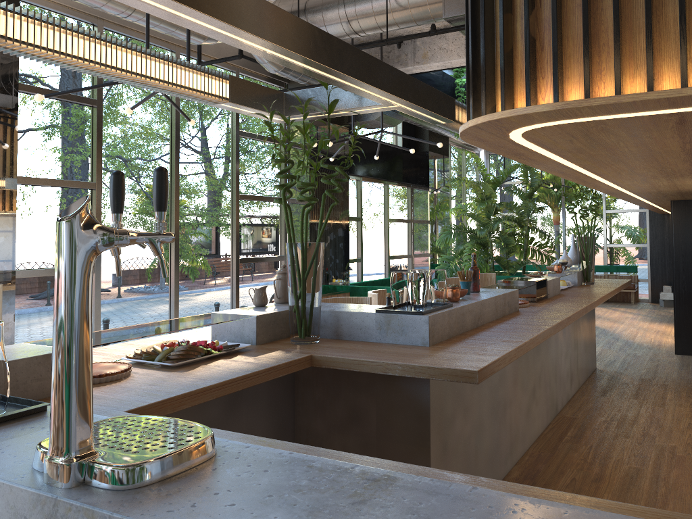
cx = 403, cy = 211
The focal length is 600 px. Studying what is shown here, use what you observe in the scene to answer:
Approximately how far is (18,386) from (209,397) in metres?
0.62

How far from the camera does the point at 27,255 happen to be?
17.4ft

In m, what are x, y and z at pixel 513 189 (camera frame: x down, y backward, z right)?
(-0.43, -11.69, 2.16)

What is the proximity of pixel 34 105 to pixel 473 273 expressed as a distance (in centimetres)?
425

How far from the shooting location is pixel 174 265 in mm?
6672

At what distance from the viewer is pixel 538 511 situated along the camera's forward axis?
33.9 inches

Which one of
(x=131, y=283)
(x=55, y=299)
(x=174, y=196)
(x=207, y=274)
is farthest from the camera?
(x=207, y=274)

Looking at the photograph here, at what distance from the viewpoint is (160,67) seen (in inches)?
110

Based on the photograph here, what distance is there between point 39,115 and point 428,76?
5.91m

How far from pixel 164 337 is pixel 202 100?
1.21m

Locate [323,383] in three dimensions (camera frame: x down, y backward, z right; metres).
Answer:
(0.93, -3.24, -0.43)

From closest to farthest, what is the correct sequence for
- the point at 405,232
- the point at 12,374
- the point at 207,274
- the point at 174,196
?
the point at 12,374 < the point at 174,196 < the point at 207,274 < the point at 405,232

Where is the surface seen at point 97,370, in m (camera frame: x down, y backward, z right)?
(0.62, -2.35, -1.20)

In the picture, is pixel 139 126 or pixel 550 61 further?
pixel 139 126

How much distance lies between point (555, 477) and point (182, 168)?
201 inches

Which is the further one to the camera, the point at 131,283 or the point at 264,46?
the point at 131,283

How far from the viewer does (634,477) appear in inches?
154

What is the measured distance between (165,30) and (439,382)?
4241mm

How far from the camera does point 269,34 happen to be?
86.6 inches

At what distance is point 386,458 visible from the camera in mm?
3053

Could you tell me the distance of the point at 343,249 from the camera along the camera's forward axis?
29.7 feet

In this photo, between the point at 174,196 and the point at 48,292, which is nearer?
the point at 48,292

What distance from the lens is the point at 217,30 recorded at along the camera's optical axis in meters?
2.07
